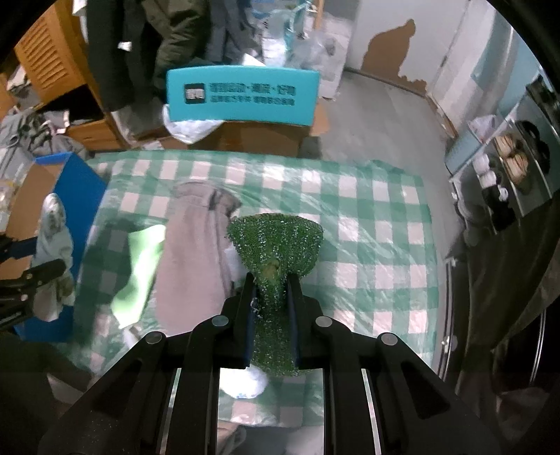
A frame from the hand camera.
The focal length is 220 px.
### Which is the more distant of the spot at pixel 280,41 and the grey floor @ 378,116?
grey floor @ 378,116

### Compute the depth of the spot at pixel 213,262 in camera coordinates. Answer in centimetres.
26.1

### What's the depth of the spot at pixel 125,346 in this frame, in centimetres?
22.2

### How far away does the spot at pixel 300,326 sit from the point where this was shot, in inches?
2.9

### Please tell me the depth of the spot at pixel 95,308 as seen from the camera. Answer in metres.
0.235

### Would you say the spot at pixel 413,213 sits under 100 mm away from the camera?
no

